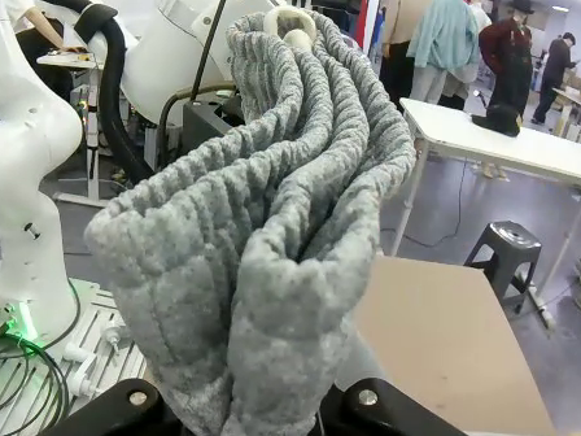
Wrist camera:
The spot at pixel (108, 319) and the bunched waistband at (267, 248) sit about 0.85 metres from each other.
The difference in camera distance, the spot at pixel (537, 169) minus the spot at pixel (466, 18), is -1.72 metres.
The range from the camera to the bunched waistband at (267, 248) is 0.07 metres.
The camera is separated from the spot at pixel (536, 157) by 1.83 metres.
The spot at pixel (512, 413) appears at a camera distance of 0.60 metres.
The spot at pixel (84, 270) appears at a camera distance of 2.03 metres.
